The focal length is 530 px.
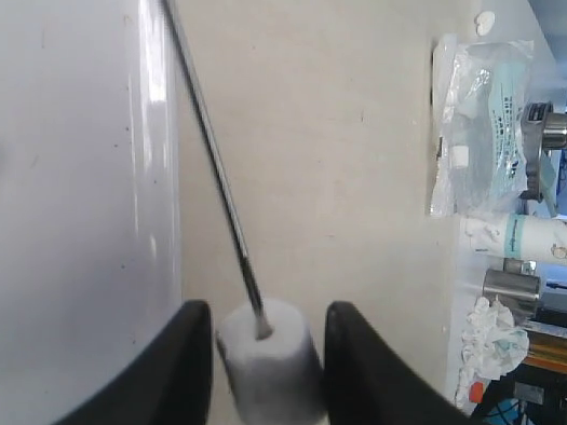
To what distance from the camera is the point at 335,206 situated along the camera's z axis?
39.9 cm

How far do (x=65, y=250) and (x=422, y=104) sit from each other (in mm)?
445

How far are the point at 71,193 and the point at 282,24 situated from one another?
6.95 inches

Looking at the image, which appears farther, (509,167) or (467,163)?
(509,167)

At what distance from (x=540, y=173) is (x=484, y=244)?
345mm

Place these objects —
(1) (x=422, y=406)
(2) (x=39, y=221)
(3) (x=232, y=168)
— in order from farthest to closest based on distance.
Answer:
(3) (x=232, y=168) → (2) (x=39, y=221) → (1) (x=422, y=406)

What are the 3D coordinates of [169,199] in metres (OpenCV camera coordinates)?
(-0.052, -0.006, 0.237)

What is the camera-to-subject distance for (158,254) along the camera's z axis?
23.7cm

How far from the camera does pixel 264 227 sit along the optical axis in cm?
31.6

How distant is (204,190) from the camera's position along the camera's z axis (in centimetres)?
26.5

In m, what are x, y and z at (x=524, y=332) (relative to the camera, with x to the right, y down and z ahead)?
(0.385, 0.192, 0.880)

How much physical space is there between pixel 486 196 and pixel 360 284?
11.82 inches

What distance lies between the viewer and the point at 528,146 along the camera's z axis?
3.294 ft

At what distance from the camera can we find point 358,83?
414 mm

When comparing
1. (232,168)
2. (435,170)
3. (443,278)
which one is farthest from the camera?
(443,278)

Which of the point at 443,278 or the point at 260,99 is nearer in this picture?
the point at 260,99

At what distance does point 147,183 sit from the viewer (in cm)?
22.7

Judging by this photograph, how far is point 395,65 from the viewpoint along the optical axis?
1.583 ft

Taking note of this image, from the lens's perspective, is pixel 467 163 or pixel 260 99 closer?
pixel 260 99

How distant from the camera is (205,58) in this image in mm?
257

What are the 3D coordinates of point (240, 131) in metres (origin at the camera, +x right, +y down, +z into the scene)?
(-0.023, -0.044, 0.287)

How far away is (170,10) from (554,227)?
67.5 cm

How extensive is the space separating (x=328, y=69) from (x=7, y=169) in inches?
9.76
